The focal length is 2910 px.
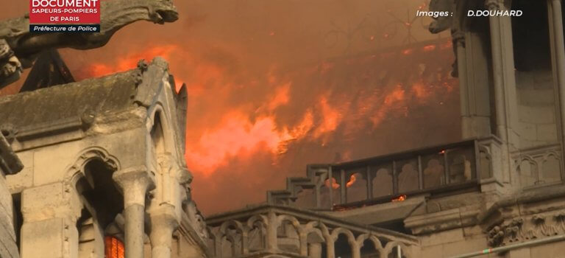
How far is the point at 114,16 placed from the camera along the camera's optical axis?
2391cm

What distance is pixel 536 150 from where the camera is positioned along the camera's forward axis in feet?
115

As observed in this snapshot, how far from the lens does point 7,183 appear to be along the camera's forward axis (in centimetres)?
2339

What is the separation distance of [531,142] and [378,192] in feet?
9.81

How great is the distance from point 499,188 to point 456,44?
353 cm

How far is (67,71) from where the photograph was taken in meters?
25.4

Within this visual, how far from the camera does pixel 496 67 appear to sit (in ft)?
117

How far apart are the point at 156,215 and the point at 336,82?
701 inches

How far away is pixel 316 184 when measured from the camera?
34.4 meters

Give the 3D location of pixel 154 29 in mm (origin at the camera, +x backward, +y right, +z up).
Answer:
(-41188, -1816, 1400)

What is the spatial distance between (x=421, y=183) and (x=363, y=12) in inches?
310

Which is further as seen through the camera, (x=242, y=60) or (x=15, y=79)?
(x=242, y=60)

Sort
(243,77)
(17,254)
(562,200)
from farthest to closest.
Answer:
(243,77) → (562,200) → (17,254)

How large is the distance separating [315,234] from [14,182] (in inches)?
334

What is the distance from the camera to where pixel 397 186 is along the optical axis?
34.9m

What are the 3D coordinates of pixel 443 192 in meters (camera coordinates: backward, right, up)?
(-34.66, 1.91, -0.76)

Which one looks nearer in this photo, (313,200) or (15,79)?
(15,79)

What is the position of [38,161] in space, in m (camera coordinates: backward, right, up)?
(-23.75, -1.99, -0.26)

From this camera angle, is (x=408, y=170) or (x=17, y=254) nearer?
(x=17, y=254)

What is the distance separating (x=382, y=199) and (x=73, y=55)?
5915mm

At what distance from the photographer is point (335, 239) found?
31688 millimetres

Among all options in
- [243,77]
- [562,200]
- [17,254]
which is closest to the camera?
[17,254]

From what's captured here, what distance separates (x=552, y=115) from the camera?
36.8 meters
